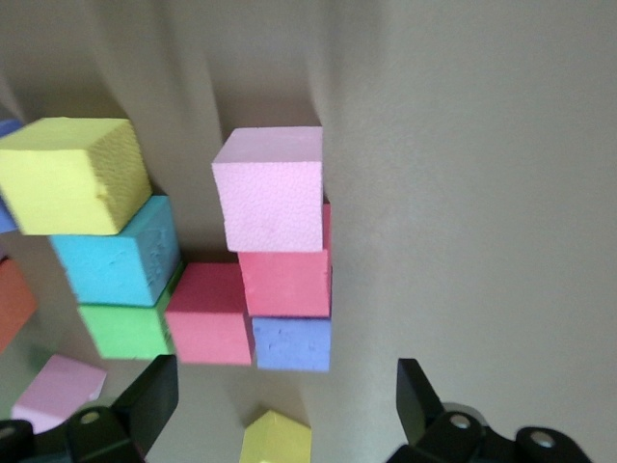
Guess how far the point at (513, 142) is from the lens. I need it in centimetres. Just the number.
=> 25.0
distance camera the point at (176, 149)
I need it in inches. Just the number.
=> 10.5
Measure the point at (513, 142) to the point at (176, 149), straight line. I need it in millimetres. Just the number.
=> 233
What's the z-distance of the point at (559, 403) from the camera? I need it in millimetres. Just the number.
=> 411
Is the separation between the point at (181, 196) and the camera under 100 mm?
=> no
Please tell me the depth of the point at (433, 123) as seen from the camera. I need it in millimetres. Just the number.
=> 246
